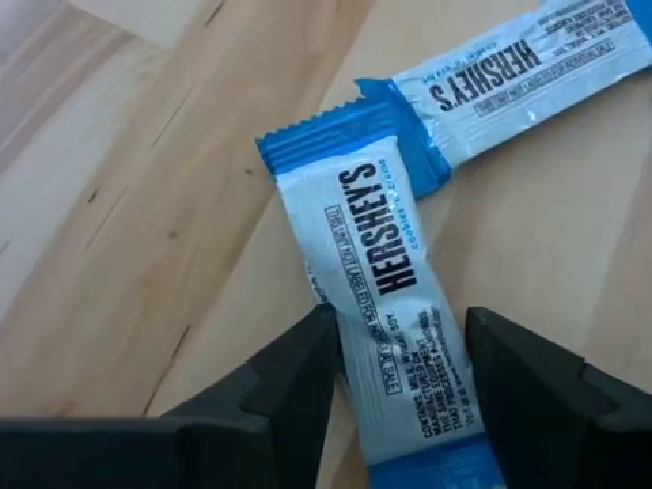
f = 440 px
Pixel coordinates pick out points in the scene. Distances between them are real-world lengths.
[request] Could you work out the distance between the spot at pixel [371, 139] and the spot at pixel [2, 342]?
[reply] ~97 mm
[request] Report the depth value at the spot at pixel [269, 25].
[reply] ~119 mm
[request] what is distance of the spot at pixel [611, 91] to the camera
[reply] ~115 mm
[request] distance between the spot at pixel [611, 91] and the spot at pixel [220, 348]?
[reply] ~124 mm
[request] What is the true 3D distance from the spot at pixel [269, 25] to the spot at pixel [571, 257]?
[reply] ~100 mm
